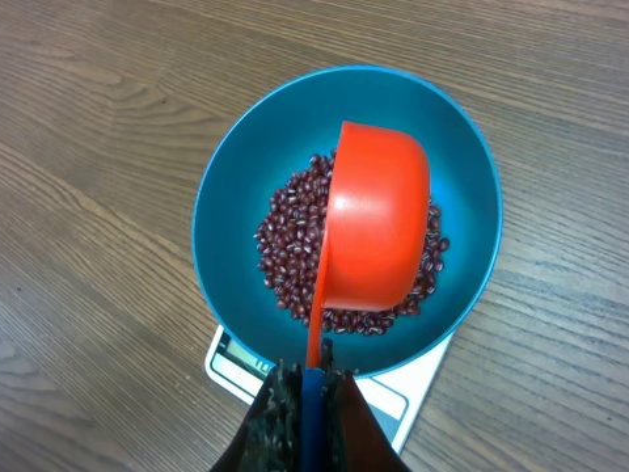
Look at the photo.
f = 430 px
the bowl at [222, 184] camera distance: 26 centimeters
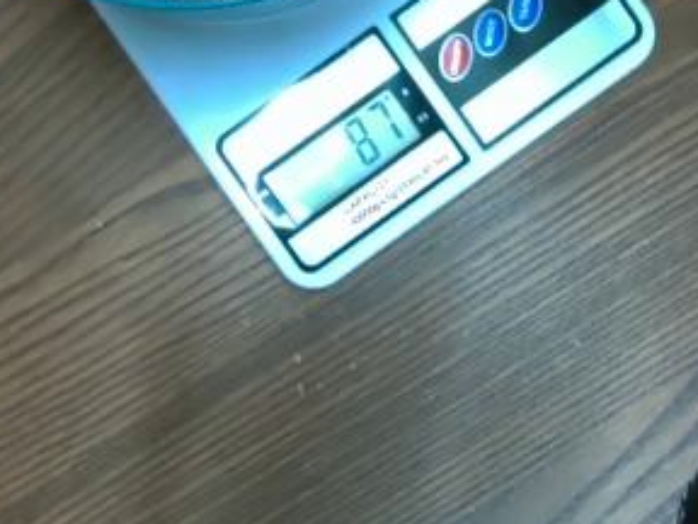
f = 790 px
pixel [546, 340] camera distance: 28 centimeters
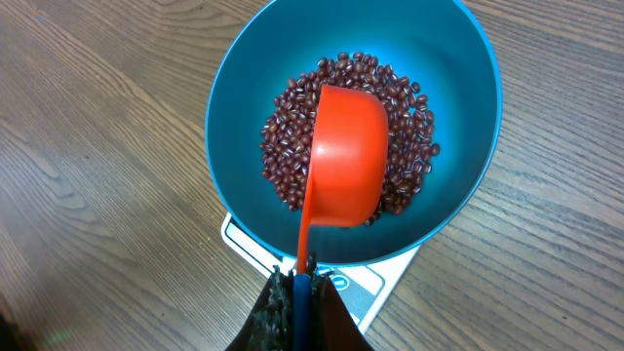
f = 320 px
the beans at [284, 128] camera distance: 23 centimeters
